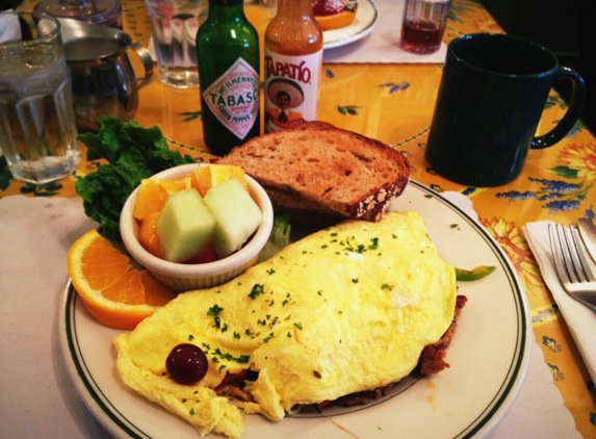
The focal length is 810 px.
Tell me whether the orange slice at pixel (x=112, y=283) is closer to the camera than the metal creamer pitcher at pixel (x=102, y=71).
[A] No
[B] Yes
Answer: [B] Yes
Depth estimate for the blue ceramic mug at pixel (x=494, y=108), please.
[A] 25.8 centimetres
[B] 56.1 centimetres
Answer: [B] 56.1 centimetres
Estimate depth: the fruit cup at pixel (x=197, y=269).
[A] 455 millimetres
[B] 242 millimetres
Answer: [A] 455 millimetres
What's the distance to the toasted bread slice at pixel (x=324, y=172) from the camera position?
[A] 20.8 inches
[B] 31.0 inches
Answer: [A] 20.8 inches
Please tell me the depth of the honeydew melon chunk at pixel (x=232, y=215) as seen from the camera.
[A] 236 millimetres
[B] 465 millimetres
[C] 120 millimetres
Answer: [B] 465 millimetres
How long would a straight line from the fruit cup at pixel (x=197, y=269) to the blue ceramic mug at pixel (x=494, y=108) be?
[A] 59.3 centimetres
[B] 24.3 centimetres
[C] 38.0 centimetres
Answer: [B] 24.3 centimetres
